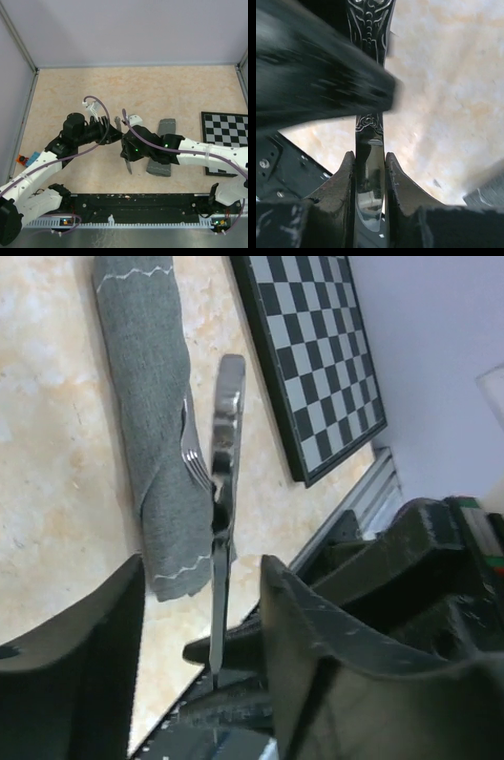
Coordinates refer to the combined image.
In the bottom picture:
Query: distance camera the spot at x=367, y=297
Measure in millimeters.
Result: It's about 731 mm away.
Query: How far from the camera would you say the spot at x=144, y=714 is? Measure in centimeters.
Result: Roughly 33.9 cm.
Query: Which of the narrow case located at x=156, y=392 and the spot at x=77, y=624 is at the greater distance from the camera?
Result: The narrow case located at x=156, y=392 lies farther out.
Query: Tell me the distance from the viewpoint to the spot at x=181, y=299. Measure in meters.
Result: 0.416 m or so.
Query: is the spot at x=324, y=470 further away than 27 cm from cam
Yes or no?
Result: yes
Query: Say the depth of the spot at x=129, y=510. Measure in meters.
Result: About 0.345 m.
